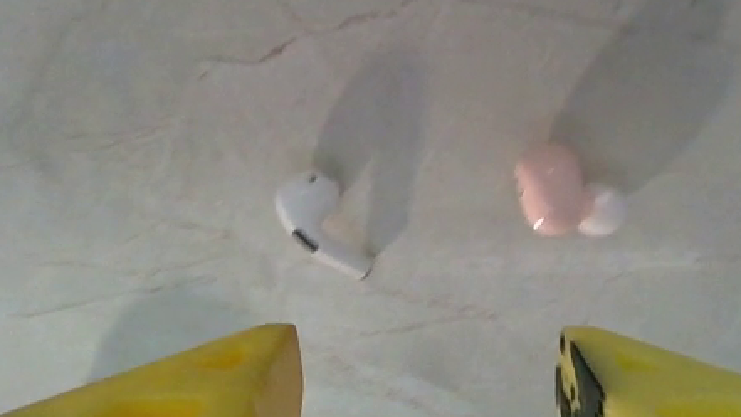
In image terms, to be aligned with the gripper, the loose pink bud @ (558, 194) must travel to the left.
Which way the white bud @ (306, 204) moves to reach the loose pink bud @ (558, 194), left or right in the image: right.
